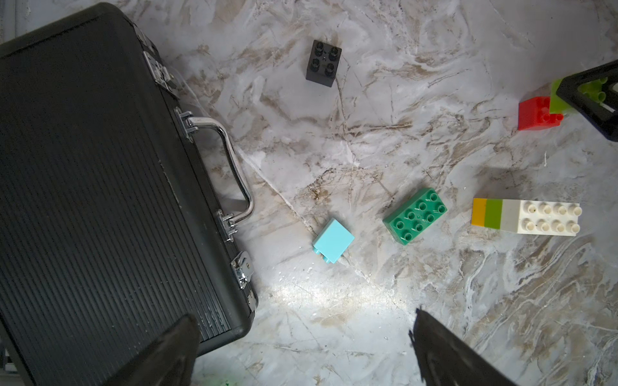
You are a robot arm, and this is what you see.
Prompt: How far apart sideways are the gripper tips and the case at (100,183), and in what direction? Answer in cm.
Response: left by 18

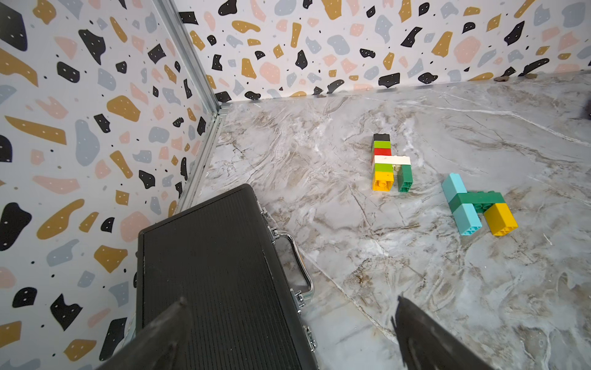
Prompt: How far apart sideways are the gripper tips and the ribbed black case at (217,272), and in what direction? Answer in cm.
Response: left by 10

